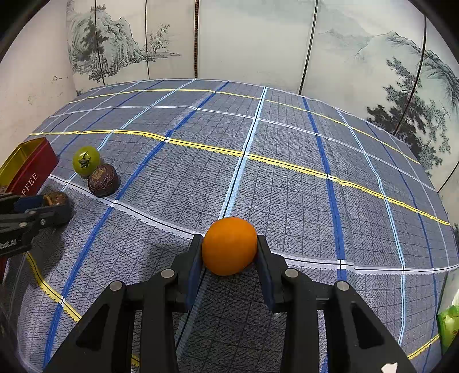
### To wedge a folded napkin into the gap between the orange fruit at (x=228, y=249) and the green fruit at (x=86, y=159), which side of the orange fruit at (x=228, y=249) should it go against, from the camera's view: right or left?
left

### If the two were slid sideways, each keeping its distance from the camera, until they overlapped in the picture, which of the orange fruit at (x=228, y=249) or the green fruit at (x=86, y=159) would be on top?
the orange fruit

### Were the wrist camera rolled upside down about its lens axis, would the green fruit at (x=86, y=159) show up to the right or left of the orange fruit at (x=228, y=249)?
right

### Of the orange fruit at (x=228, y=249) and the green fruit at (x=86, y=159), is the orange fruit at (x=228, y=249) the one that isn't nearer the camera?
no

### After turning the picture upside down, would the green fruit at (x=86, y=159) end up nearer the top edge than the orange fruit at (x=228, y=249)?
no

